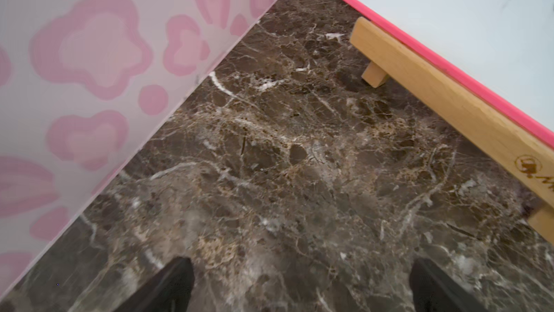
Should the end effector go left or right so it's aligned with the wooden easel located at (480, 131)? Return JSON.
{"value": "right"}
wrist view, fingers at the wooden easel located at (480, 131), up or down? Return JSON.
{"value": "up"}
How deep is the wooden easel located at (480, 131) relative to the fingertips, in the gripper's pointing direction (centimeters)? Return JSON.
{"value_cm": 5.8}
